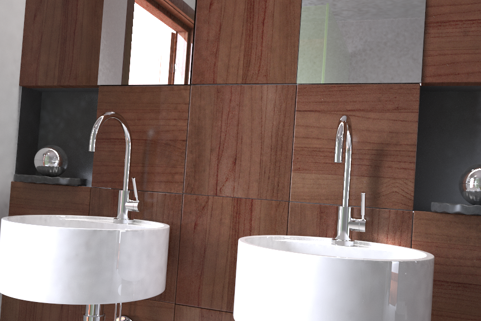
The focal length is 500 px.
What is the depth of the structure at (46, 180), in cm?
159.2
